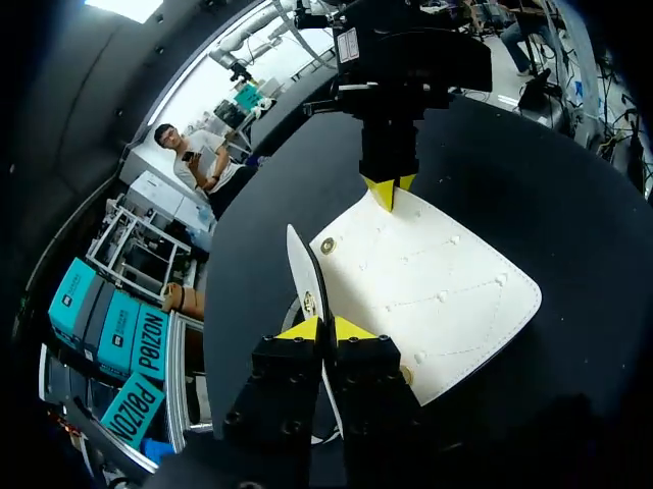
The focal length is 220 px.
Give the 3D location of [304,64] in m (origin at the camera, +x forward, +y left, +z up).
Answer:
(3.405, 0.456, 3.755)

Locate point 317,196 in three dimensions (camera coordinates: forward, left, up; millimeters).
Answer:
(352, 14, 76)

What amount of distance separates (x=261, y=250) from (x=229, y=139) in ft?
14.98

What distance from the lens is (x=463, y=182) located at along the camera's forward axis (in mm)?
188

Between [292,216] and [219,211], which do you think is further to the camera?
[219,211]

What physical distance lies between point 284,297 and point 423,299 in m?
0.20

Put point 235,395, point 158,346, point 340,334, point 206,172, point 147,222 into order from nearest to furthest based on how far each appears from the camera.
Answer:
point 340,334, point 235,395, point 158,346, point 206,172, point 147,222

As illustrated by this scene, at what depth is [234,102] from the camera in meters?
3.66

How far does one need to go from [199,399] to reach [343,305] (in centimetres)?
121.7

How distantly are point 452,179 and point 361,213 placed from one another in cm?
10.9

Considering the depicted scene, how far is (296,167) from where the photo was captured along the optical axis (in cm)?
47.2

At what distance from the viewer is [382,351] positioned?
0.249ft

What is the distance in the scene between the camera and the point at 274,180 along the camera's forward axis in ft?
1.72

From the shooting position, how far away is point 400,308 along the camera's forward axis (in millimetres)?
141

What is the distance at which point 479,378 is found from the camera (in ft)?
0.34

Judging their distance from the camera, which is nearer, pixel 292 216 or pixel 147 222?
pixel 292 216

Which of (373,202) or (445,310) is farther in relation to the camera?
(373,202)

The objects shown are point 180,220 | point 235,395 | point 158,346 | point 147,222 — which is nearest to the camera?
point 235,395

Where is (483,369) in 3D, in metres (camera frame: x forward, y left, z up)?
(0.106, -0.116, -0.094)

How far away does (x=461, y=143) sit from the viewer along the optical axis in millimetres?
208

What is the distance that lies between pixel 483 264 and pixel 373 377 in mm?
104

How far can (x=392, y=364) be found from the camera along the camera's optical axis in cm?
7.1

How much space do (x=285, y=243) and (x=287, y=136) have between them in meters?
0.82
